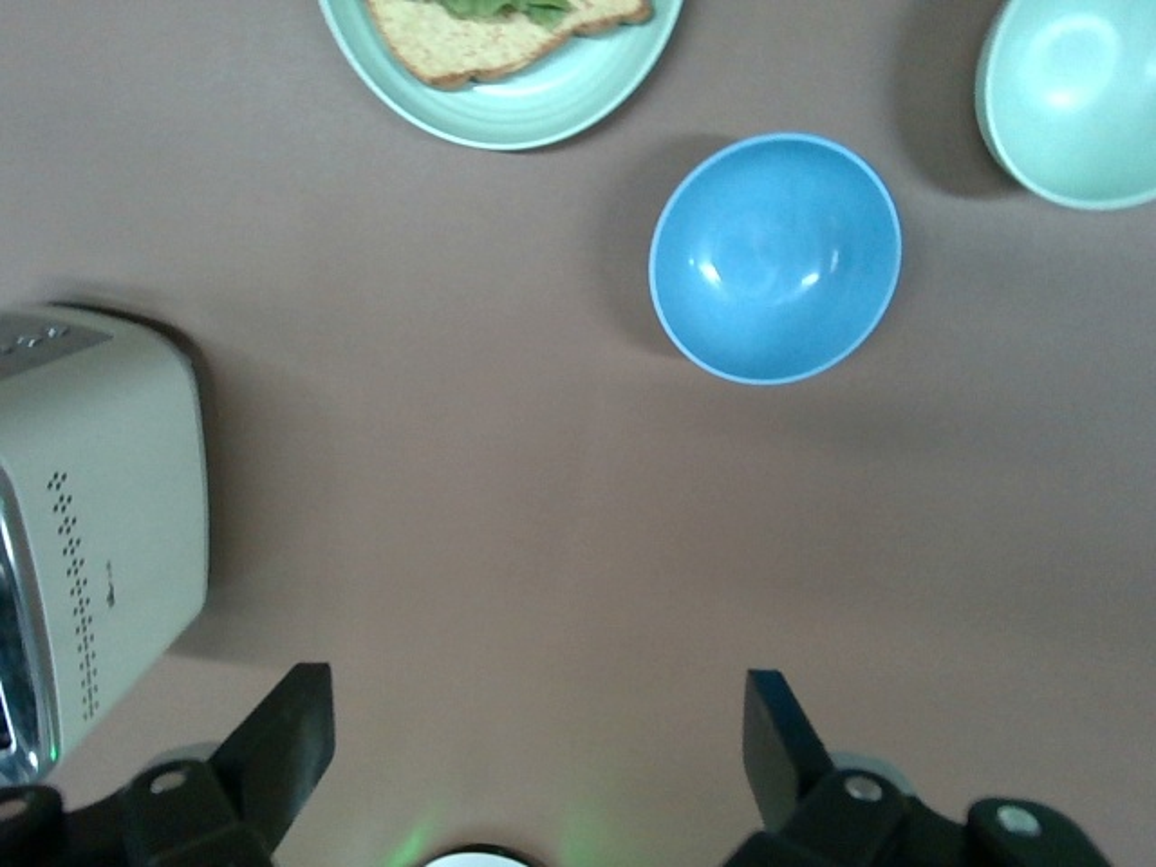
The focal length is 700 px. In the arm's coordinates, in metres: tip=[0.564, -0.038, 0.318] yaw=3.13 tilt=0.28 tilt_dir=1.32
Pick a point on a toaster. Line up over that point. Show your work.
Toaster: pixel (102, 443)
Where the gripper would land: (600, 364)
Offset right in the image ≈ -0.273 m
Offset up in the image ≈ -0.016 m
Image right, in the arm's axes = (cos(yaw), sin(yaw)) = (cos(3.13), sin(3.13)) = (-1.000, 0.012)
Image up, in the arm's axes = (-sin(yaw), cos(yaw)) = (-0.012, -1.000)
Move = offset right × image right + offset up × image up = -0.273 × (-1.000, 0.012) + (-0.016) × (-0.012, -1.000) = (0.273, 0.013) m
New position = tip + move = (0.564, -0.038) + (0.273, 0.013) = (0.837, -0.025) m
Length of the move = √(0.273² + 0.013²) = 0.273 m
Already lined up (within 0.02 m)? 0.273 ≥ 0.02, so no
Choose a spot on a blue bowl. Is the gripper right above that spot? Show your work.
Blue bowl: pixel (777, 248)
Where the gripper would land: (600, 364)
Offset right in the image ≈ 0.109 m
Offset up in the image ≈ 0.075 m
Image right, in the arm's axes = (cos(yaw), sin(yaw)) = (cos(3.13), sin(3.13)) = (-1.000, 0.012)
Image up, in the arm's axes = (-sin(yaw), cos(yaw)) = (-0.012, -1.000)
Move = offset right × image right + offset up × image up = 0.109 × (-1.000, 0.012) + 0.075 × (-0.012, -1.000) = (-0.110, -0.074) m
New position = tip + move = (0.564, -0.038) + (-0.110, -0.074) = (0.454, -0.112) m
Length of the move = √((-0.110)² + (-0.074)²) = 0.133 m
Lined up (within 0.02 m)? 0.133 ≥ 0.02, so no
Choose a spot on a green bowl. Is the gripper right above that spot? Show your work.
Green bowl: pixel (1066, 80)
Where the gripper would land: (600, 364)
Offset right in the image ≈ 0.254 m
Offset up in the image ≈ 0.164 m
Image right, in the arm's axes = (cos(yaw), sin(yaw)) = (cos(3.13), sin(3.13)) = (-1.000, 0.012)
Image up, in the arm's axes = (-sin(yaw), cos(yaw)) = (-0.012, -1.000)
Move = offset right × image right + offset up × image up = 0.254 × (-1.000, 0.012) + 0.164 × (-0.012, -1.000) = (-0.256, -0.161) m
New position = tip + move = (0.564, -0.038) + (-0.256, -0.161) = (0.308, -0.199) m
Length of the move = √((-0.256)² + (-0.161)²) = 0.302 m
Lined up (within 0.02 m)? 0.302 ≥ 0.02, so no
